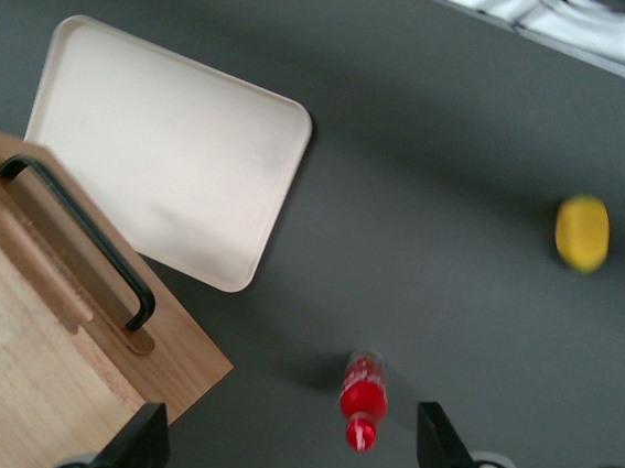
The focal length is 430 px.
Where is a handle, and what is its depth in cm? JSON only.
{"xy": [12, 167], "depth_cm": 33.6}
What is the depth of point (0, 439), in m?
0.37
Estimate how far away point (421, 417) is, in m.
0.13
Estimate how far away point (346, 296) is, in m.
0.57
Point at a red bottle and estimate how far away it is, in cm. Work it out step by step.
Pixel: (362, 399)
Opposite edges: (340, 400), (386, 400)
Size in the image = 386 - 340 = 46 px
Real size ~ 5.0 cm
Distance = focal length * real size / size in the image = 430 * 5.0 / 46 = 46.7 cm
